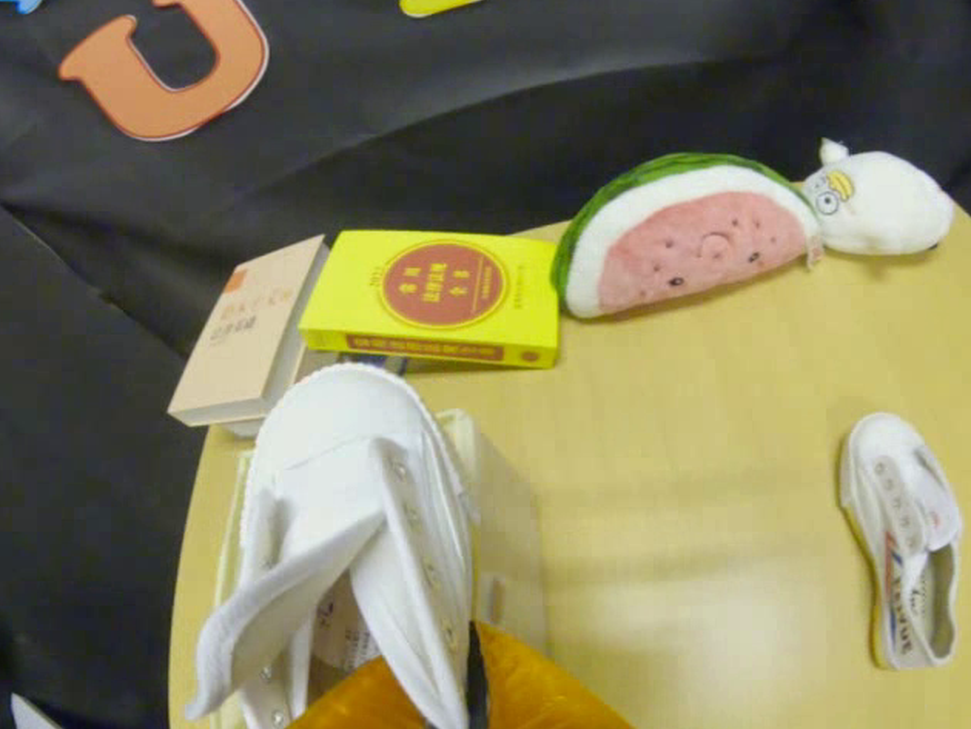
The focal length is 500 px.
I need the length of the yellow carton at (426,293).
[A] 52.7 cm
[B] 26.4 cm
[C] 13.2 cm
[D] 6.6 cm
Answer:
B
